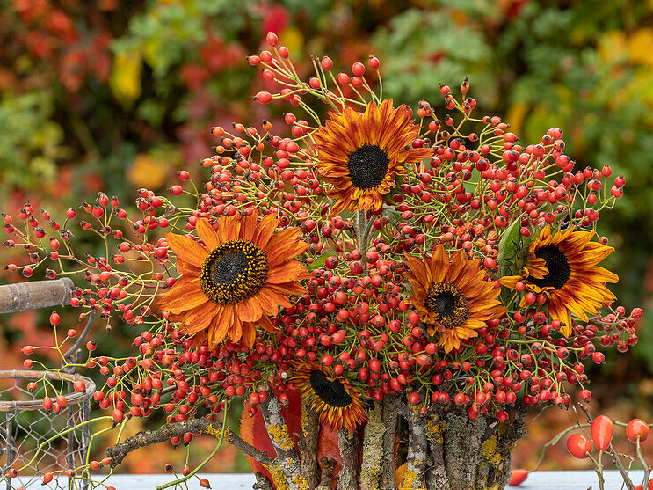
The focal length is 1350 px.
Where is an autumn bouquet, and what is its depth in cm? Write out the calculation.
Position in the image: (353, 315)
Edge pixels: (10, 266), (624, 348)
Apparent span = sqrt((624 - 10)^2 + (348 - 266)^2) = 619 px
Actual span ≈ 39.1 cm
Depth = focal length * actual span / apparent span = 1350 * 39.1 / 619 = 85.3 cm
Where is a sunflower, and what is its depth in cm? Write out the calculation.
Position in the image: (233, 278)
Edge pixels: (170, 318), (299, 233)
Apparent span = sqrt((299 - 170)^2 + (318 - 233)^2) = 154 px
Actual span ≈ 9.4 cm
Depth = focal length * actual span / apparent span = 1350 * 9.4 / 154 = 82.4 cm
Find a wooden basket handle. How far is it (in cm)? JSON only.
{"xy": [12, 297], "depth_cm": 94.6}
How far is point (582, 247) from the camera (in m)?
0.838
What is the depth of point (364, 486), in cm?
87.9
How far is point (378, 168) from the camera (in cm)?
81.4
